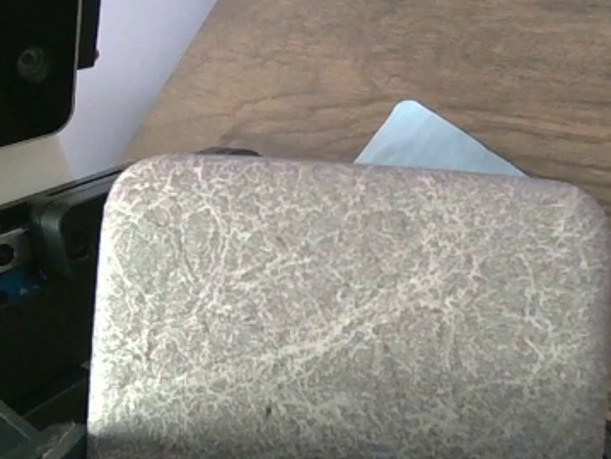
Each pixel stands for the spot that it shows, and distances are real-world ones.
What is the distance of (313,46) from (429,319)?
1.500 feet

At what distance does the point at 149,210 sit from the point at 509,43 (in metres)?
0.306

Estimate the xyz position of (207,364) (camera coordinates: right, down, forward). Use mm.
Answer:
(-12, 17, 85)

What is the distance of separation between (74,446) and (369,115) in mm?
348

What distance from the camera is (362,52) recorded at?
0.454m

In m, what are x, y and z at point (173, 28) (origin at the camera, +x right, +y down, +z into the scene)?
(-0.154, -0.235, 0.773)

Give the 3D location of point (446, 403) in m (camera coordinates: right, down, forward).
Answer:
(0.017, 0.021, 0.082)

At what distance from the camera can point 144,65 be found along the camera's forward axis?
30.17 inches

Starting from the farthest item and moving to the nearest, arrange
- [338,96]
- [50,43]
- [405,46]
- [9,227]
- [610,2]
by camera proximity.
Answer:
[338,96] → [405,46] → [610,2] → [9,227] → [50,43]

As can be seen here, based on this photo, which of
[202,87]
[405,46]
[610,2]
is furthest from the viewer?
[202,87]

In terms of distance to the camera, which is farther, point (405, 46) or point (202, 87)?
point (202, 87)

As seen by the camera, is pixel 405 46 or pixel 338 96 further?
pixel 338 96

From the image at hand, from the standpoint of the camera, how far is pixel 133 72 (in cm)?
76.3

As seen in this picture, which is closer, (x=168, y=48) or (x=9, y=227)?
(x=9, y=227)

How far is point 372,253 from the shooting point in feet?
0.273

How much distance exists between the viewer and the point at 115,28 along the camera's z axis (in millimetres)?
740

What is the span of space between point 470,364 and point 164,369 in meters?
0.038

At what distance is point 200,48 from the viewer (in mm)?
700

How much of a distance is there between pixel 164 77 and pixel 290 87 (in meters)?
0.324

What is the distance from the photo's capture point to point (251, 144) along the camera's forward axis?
51.3 centimetres

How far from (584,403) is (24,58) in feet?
0.455

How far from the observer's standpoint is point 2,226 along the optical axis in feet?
0.592

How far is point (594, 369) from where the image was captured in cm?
8.1
